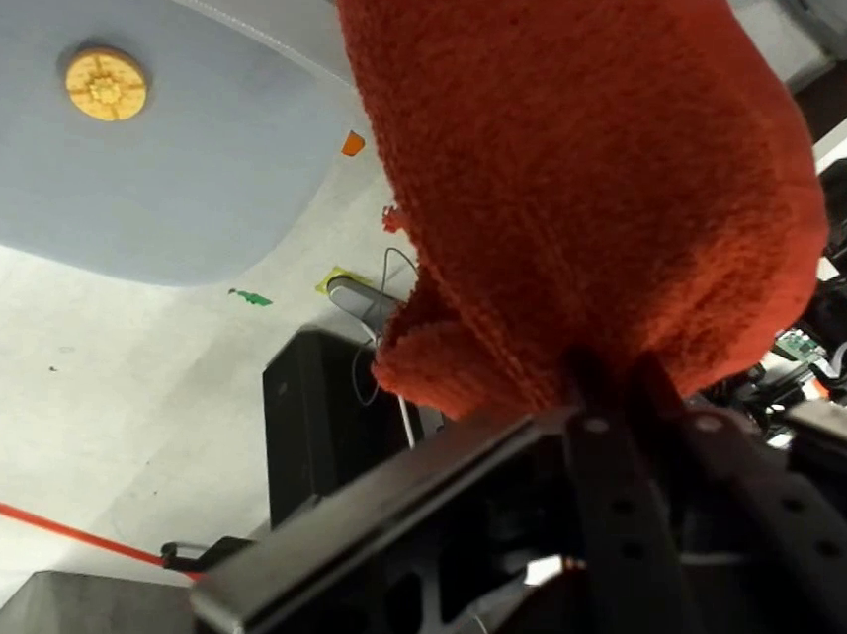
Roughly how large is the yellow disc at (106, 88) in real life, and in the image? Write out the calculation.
Real size ≈ 7.4 cm
Opposite edges: (106, 46), (106, 120)
Apparent size = 120 − 46 = 74 px
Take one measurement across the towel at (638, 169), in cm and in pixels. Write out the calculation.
Real size ≈ 9.9 cm
Opposite edges: (395, 195), (811, 151)
Apparent size = √((811 − 395)² + (195 − 151)²) = 418 px
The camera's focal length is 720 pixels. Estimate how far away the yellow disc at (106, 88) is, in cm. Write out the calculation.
Distance = focal length × real size ÷ apparent size = 720 × 7.4 ÷ 74 = 72.0 cm
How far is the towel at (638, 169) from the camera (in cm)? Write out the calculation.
Distance = focal length × real size ÷ apparent size = 720 × 9.9 ÷ 418 = 17.1 cm
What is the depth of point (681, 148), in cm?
16.5
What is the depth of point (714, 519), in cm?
11.4
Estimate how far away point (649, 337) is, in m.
0.163
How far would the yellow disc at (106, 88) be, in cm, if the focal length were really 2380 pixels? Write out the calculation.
Distance = focal length × real size ÷ apparent size = 2380 × 7.4 ÷ 74 = 238.0 cm
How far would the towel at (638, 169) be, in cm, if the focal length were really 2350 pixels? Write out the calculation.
Distance = focal length × real size ÷ apparent size = 2350 × 9.9 ÷ 418 = 55.7 cm
